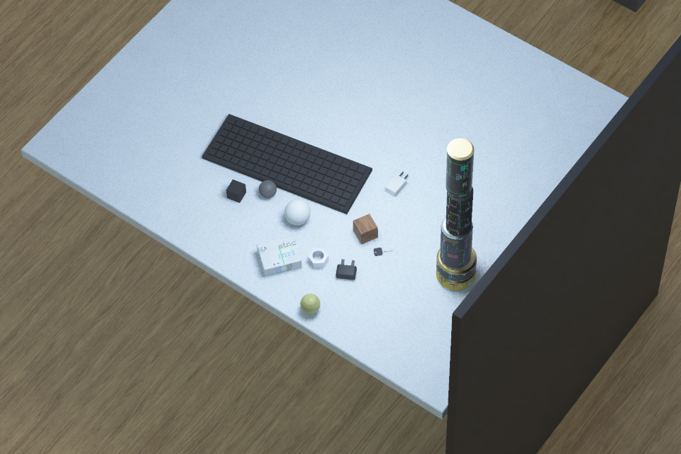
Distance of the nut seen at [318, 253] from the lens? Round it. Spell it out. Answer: four hundred forty-one centimetres
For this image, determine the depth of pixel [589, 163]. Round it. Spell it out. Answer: four hundred three centimetres
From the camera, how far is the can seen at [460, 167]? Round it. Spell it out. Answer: four hundred one centimetres
